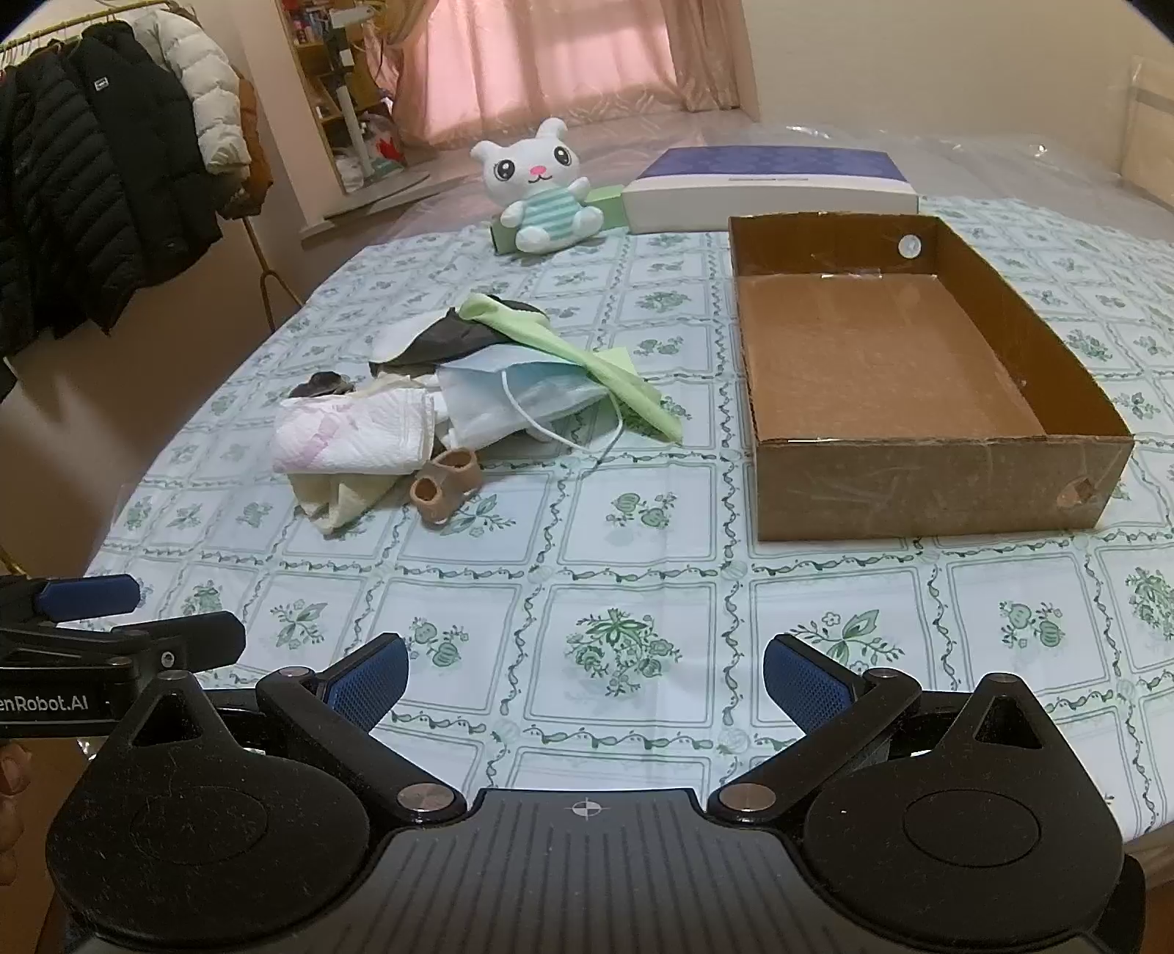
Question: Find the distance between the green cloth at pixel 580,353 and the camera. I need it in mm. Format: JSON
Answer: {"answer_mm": 345}

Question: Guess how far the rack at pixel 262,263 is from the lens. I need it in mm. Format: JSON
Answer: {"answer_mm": 1377}

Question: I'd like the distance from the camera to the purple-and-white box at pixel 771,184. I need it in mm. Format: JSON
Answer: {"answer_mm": 526}

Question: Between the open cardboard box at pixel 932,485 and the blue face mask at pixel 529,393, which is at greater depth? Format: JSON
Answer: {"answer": "blue face mask"}

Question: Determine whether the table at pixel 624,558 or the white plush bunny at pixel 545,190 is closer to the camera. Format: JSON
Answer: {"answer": "table"}

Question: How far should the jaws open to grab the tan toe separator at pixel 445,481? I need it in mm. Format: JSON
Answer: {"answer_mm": 33}

